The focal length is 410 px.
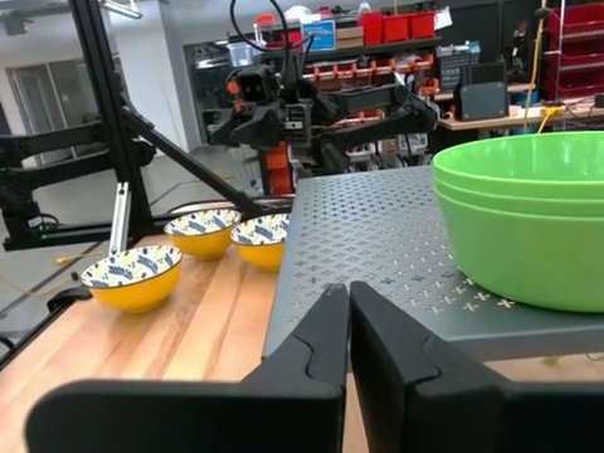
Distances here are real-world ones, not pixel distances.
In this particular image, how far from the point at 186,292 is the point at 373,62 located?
7.247 ft

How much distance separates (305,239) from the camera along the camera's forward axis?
29.7cm

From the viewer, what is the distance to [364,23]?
2.33 meters

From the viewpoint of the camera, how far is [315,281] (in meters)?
0.23

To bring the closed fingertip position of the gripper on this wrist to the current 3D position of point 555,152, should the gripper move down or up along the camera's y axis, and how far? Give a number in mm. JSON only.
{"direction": "up", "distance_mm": 62}

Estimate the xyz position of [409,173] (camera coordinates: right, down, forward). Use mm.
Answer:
(120, -60, 455)

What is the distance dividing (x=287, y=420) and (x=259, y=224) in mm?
604

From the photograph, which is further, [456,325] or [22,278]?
[22,278]

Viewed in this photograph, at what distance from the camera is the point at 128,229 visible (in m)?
0.77

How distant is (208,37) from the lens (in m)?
4.64

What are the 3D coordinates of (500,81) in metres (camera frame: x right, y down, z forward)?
(1.157, -0.849, 2.366)

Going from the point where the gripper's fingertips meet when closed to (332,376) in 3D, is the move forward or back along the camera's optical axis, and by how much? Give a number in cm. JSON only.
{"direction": "back", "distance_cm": 5.0}

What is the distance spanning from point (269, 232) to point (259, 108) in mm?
186

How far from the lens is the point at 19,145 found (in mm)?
768

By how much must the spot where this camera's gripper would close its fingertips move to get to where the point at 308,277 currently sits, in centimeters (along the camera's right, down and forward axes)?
(-0.7, 1.1, 12.9)

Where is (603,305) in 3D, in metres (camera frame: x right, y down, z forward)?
(0.120, 0.031, 0.160)

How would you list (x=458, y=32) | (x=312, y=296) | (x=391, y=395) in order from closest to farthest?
(x=391, y=395) < (x=312, y=296) < (x=458, y=32)

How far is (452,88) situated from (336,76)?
82.4 cm

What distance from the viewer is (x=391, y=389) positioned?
6.6cm

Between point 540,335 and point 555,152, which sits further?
point 555,152

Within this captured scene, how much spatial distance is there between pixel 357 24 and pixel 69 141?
2032 millimetres

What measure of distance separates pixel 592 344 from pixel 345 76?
97.33 inches

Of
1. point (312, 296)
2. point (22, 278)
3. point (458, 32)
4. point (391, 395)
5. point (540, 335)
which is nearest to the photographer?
point (391, 395)

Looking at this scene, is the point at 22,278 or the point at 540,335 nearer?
the point at 540,335

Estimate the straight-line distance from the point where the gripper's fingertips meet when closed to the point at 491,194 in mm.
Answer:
91

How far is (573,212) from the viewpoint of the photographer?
146 mm

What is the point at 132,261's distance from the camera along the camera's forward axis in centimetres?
56.4
